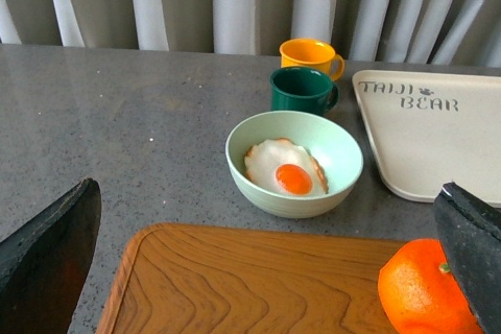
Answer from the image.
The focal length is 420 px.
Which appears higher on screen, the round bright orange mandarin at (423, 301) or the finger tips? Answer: The finger tips.
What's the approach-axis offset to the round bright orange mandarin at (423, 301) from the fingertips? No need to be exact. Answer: 9 cm.
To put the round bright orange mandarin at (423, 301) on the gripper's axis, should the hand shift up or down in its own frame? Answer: Down.
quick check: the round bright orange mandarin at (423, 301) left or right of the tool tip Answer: Right.
